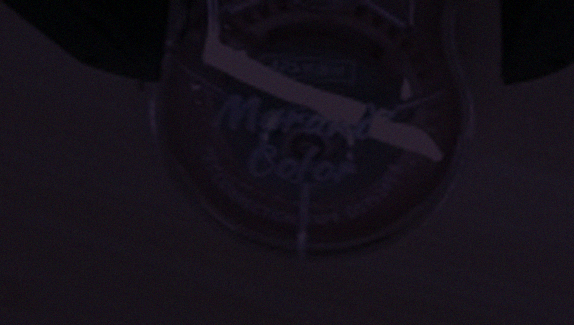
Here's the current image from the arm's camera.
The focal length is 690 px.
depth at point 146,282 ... 0.15 metres
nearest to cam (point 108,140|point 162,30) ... Point 162,30
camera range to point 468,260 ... 0.14 metres
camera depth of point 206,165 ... 0.12 metres
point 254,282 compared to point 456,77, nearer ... Point 456,77
